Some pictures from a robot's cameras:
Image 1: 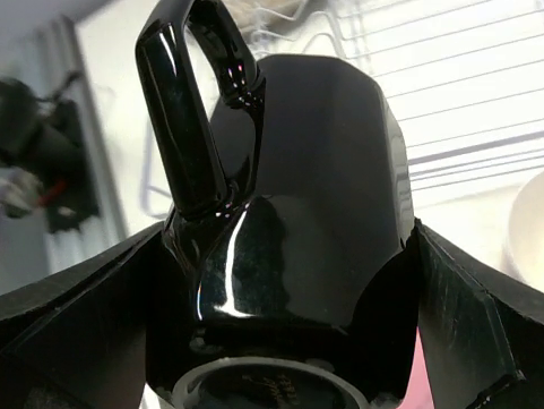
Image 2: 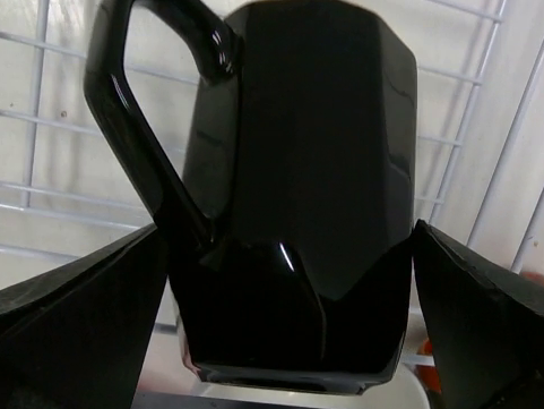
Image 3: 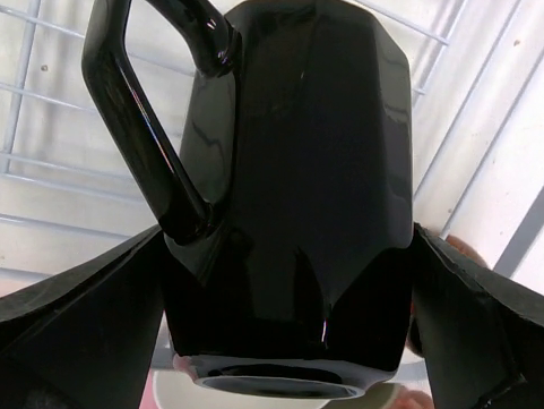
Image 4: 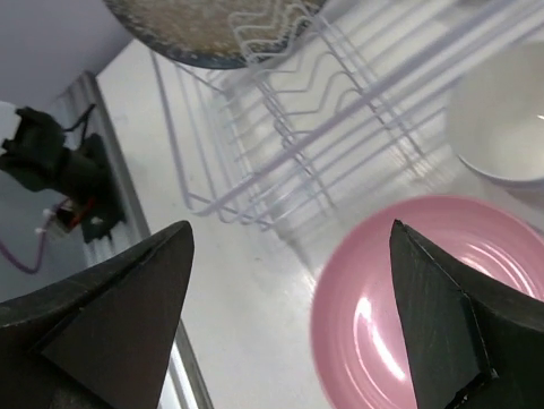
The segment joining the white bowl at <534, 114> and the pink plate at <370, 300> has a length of 204 mm.
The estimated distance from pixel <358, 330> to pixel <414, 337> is 270 mm.
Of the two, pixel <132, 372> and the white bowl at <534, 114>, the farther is the white bowl at <534, 114>.
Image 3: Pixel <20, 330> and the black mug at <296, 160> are 70 mm apart.
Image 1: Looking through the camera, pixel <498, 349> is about 78 mm away.
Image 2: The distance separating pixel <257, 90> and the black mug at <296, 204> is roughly 36 mm.
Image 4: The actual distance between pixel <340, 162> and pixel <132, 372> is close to 376 mm.
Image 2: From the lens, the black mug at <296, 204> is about 119 mm away.
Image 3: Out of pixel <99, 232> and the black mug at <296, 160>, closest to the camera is the black mug at <296, 160>.
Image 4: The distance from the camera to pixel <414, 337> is 115 mm.
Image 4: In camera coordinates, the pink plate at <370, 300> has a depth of 376 mm.
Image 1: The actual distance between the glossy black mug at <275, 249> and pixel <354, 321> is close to 24 mm.
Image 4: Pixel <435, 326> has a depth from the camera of 95 mm.
